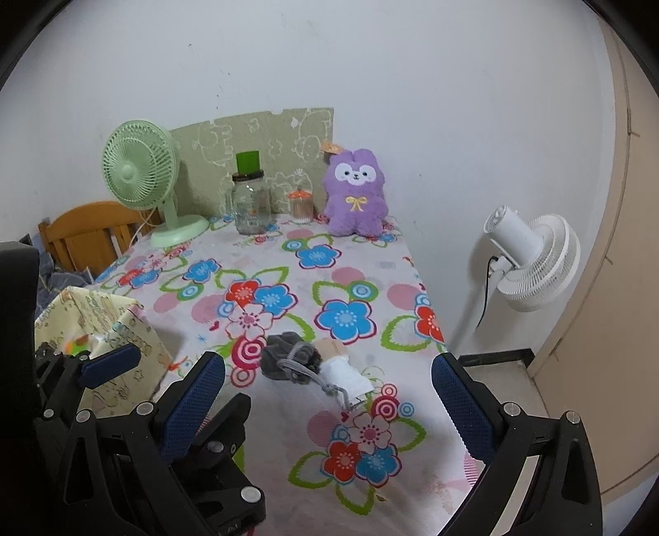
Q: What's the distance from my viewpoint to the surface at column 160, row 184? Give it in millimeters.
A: About 423 mm.
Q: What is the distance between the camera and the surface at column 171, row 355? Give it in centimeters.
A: 26.9 cm from the camera.
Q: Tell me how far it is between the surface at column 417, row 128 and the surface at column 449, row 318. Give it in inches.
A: 25.5 in or so.
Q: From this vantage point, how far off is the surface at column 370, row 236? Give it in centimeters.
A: 52.8 cm from the camera.
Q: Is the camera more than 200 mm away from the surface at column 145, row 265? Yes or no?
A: Yes
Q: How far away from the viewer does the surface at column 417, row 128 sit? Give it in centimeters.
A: That's 51.6 cm.
